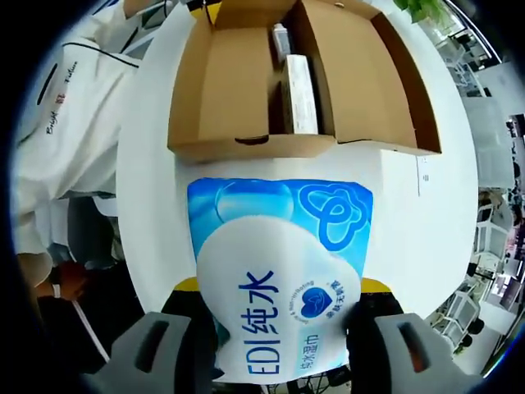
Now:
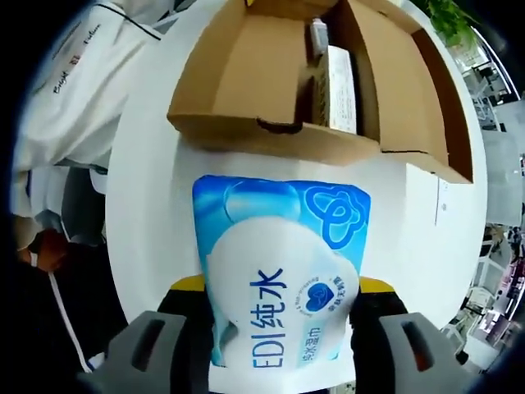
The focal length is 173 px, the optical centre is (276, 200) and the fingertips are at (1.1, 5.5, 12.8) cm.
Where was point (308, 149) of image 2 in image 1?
[279, 151]
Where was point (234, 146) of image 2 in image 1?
[221, 157]
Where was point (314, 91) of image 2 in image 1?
[282, 95]
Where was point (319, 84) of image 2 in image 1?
[285, 89]
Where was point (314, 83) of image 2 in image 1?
[281, 87]
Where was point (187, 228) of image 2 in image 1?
[186, 232]
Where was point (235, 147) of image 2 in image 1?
[222, 157]
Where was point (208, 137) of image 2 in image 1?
[200, 154]
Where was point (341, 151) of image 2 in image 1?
[307, 147]
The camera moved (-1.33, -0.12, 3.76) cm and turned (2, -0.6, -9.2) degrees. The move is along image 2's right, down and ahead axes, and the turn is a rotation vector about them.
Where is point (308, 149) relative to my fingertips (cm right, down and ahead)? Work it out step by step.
Match in image 1: (279, 151)
Lens distortion: small
Corrected for the turn = (279, 151) rotated by (-2, 0.6, 9.2) degrees = (288, 159)
Parallax in x = 288 − 308 = -20 px
Pixels from centre = 288 − 276 = 12 px
Depth = (focal length × move right − pixels from centre × move ahead) ÷ parallax = (173 × (-1.33) − 12 × 3.76) ÷ (-20) = (-230.09 − 45.12) ÷ (-20) = -275.21 ÷ (-20) = 13.8 cm
Right of the camera = (x − centre x) × depth ÷ focal length = (308 − 276) × 13.8 ÷ 173 = 2.6 cm
Down from the camera = (y − centre y) × depth ÷ focal length = (149 − 200) × 13.8 ÷ 173 = -4.1 cm
Offset = (right, down, depth) − fingertips = (2.6, -4.1, 13.8) − (1.1, 5.5, 12.8) = (1.5, -9.6, 1.0) cm
Between the fingers? no
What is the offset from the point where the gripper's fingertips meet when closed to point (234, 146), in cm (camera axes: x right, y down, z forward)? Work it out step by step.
Match in image 1: (221, 157)
Lens distortion: small
Corrected for the turn = (221, 157) rotated by (-2, 0.6, 9.2) degrees = (230, 155)
Parallax in y = 155 − 146 = 9 px, too small to triangulate
Depth by eye ≈ 16.0 cm
Right of the camera ≈ -4.1 cm
Down from the camera ≈ -5.2 cm
Offset = (right, down, depth) − fingertips = (-4.1, -5.2, 16.0) − (1.1, 5.5, 12.8) = (-5.2, -10.7, 3.2) cm
Between the fingers? no
